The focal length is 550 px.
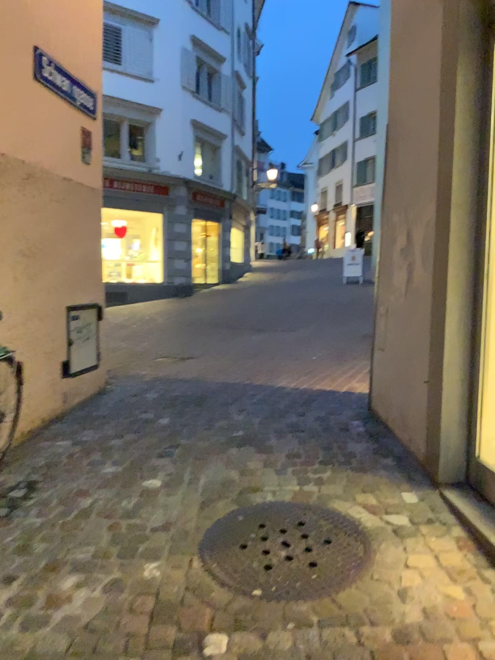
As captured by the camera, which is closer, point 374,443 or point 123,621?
point 123,621

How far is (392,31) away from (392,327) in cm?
168

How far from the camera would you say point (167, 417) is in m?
3.91

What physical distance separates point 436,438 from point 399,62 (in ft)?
6.68

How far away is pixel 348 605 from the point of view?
6.08ft

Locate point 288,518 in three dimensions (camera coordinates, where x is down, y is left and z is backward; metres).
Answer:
(0.88, -0.19, -2.48)

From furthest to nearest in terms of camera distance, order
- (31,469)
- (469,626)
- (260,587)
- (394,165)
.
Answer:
1. (394,165)
2. (31,469)
3. (260,587)
4. (469,626)

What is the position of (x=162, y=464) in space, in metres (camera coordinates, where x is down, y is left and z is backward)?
(0.79, 0.47, -3.08)

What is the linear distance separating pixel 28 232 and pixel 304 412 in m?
2.23

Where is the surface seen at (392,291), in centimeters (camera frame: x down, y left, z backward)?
(-19, -87, -331)

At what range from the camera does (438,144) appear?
2.67 m

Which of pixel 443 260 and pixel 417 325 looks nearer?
pixel 443 260

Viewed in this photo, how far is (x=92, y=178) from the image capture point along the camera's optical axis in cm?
452

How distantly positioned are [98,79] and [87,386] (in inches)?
102

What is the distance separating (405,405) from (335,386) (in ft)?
4.39

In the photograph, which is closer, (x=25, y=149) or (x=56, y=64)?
(x=25, y=149)

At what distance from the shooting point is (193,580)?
6.68 feet

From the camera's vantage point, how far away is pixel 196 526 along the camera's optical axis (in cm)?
242

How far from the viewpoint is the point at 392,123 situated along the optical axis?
10.2 feet

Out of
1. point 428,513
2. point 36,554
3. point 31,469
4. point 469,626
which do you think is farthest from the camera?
point 31,469

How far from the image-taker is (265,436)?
3.47 meters

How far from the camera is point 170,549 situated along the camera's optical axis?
224cm

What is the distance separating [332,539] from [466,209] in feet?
5.21
